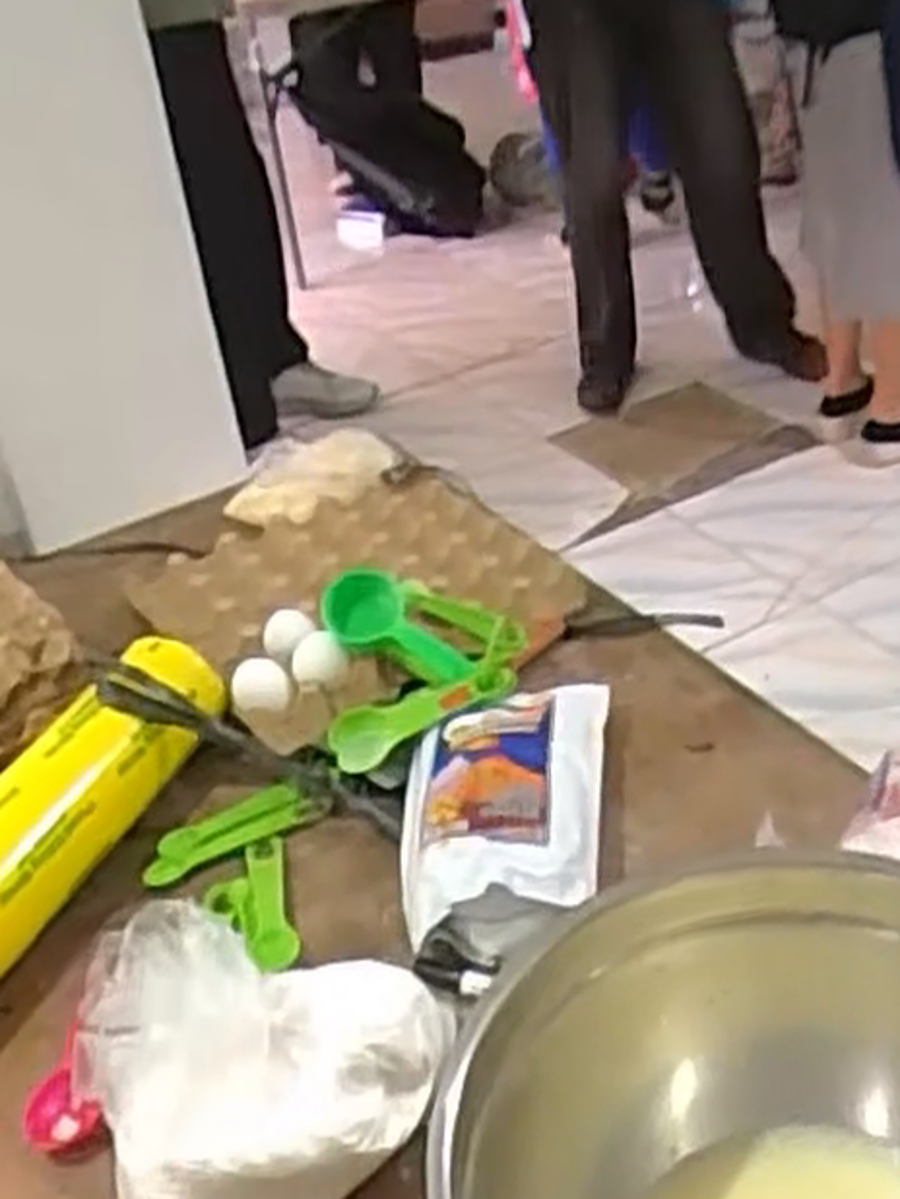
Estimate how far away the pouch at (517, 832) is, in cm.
93.9
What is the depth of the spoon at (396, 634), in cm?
106.2
